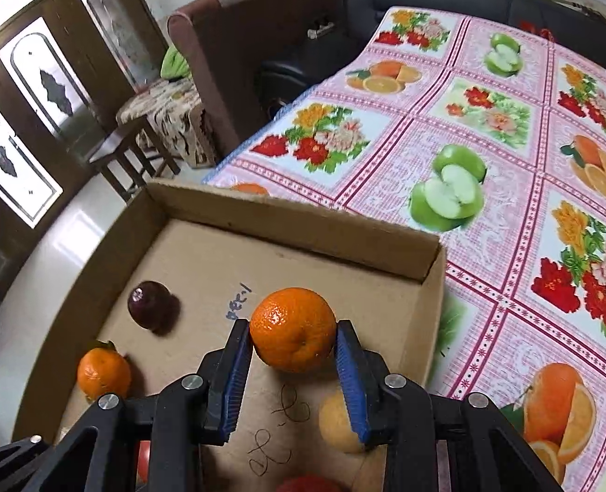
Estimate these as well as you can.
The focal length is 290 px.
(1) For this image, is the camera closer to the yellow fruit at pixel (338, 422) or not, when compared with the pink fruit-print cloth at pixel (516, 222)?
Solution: yes
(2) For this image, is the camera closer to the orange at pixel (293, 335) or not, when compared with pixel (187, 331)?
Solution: yes
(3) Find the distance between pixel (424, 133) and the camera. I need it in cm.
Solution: 21.0 cm
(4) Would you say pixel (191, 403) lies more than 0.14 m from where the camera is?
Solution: no
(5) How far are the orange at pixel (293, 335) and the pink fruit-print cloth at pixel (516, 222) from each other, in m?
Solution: 0.161 m
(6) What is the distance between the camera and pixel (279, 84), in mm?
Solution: 1063 mm
